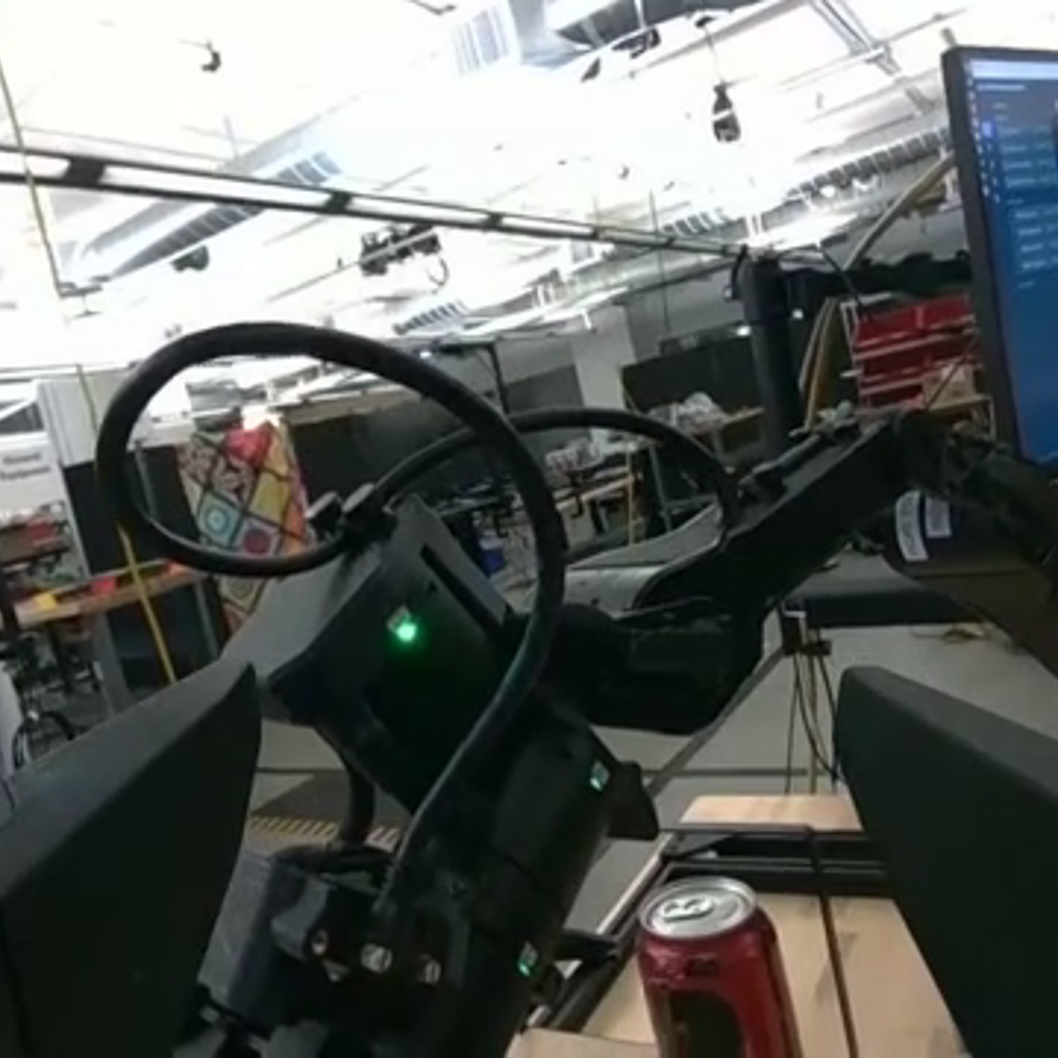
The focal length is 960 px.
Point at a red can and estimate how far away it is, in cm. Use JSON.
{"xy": [712, 974], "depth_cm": 41.4}
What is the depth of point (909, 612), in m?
1.078
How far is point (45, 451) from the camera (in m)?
5.321
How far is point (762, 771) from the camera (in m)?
2.964
